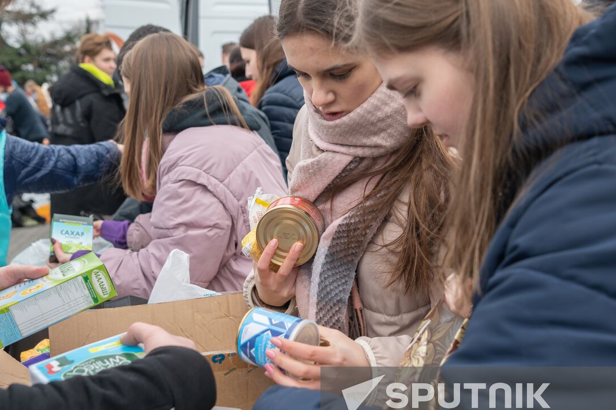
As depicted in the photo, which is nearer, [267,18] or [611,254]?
[611,254]

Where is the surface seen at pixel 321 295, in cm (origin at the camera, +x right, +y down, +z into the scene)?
(4, 26, 176)

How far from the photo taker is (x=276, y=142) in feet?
13.3

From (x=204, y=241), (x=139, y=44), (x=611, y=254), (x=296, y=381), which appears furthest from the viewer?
(x=139, y=44)

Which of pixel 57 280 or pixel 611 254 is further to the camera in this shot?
pixel 57 280

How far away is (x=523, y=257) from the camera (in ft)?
2.99

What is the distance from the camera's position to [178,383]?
1128mm

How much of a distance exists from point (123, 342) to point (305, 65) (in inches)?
39.3

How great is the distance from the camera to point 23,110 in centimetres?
889

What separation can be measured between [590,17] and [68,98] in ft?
17.1

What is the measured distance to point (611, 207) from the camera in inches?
33.5

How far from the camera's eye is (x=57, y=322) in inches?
68.6

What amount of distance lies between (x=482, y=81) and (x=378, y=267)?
826mm

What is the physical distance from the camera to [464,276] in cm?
119

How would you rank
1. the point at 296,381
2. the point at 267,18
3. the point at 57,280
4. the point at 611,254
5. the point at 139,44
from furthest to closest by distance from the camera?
1. the point at 267,18
2. the point at 139,44
3. the point at 57,280
4. the point at 296,381
5. the point at 611,254

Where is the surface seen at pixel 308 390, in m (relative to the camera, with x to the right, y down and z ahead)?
(0.00, 0.36, 1.17)

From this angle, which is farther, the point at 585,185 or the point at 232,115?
the point at 232,115

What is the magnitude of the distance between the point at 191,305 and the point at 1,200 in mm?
1720

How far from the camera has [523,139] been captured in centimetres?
101

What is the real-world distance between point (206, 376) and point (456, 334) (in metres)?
0.52

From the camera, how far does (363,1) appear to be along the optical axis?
1244 millimetres

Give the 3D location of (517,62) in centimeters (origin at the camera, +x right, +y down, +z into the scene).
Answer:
(35, -24, 104)

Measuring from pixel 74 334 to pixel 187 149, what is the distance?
1.14 metres
